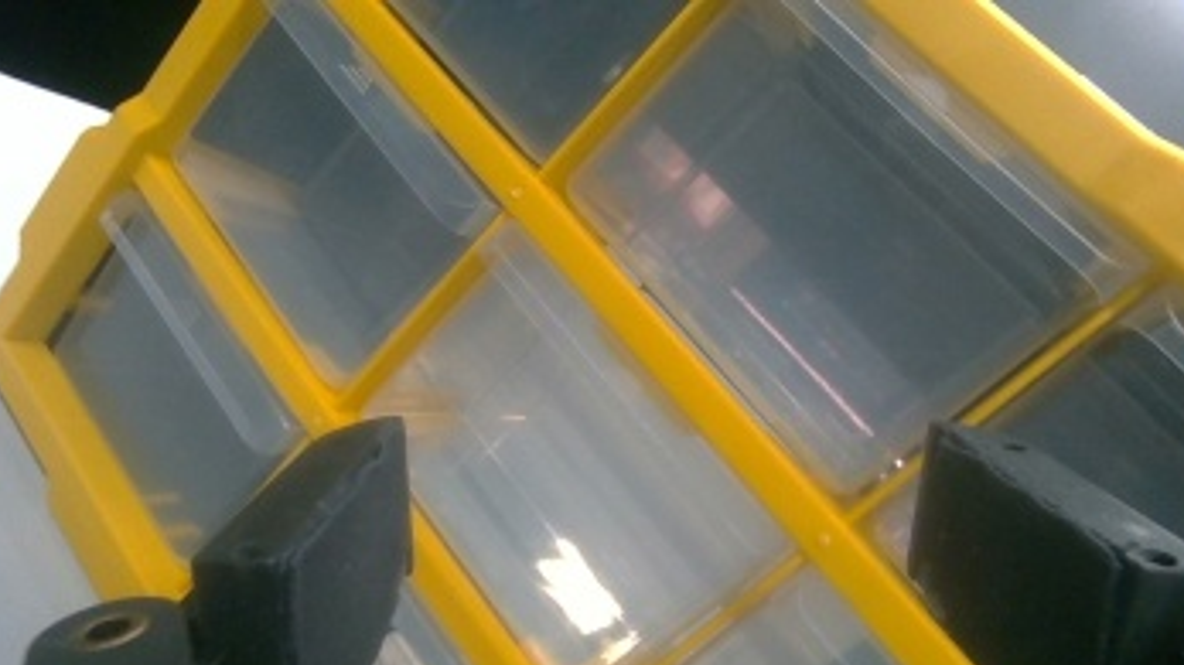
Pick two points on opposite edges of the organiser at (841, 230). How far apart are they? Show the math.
Actual span: about 11.0 cm
Edges: (687, 55), (987, 381)
Span in pixels = sqrt((987 - 687)^2 + (381 - 55)^2) = 443 px
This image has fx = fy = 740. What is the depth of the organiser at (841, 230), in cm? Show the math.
Depth = focal length * actual span / span in pixels = 740 * 11.0 / 443 = 18.4 cm
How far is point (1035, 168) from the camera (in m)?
0.157
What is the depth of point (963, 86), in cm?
16.1
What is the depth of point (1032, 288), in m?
0.163
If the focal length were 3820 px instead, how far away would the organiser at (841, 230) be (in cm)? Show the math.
Depth = focal length * actual span / span in pixels = 3820 * 11.0 / 443 = 94.9 cm
